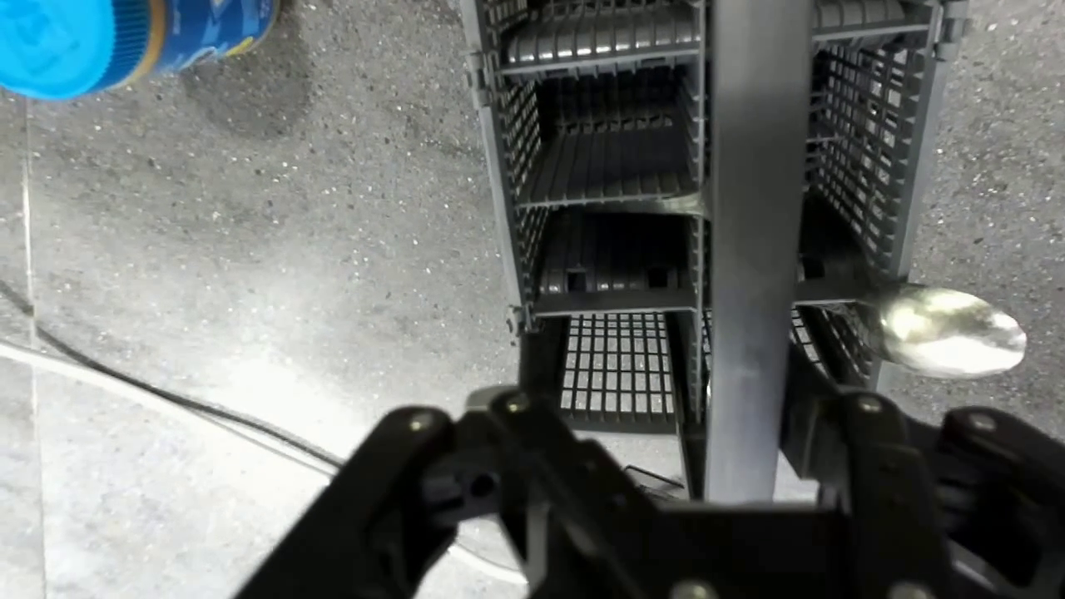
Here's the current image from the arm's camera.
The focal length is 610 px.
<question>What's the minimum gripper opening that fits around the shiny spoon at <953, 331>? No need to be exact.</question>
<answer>roughly 3 cm</answer>
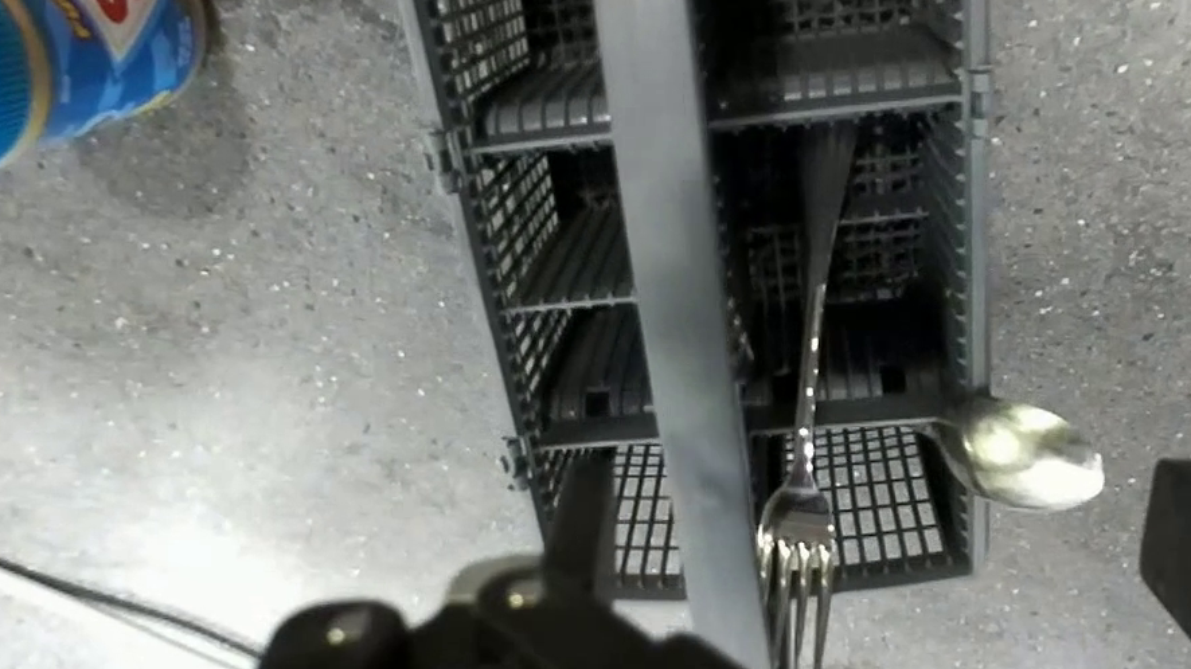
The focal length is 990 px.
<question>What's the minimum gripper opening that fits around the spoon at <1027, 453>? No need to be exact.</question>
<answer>roughly 3 cm</answer>
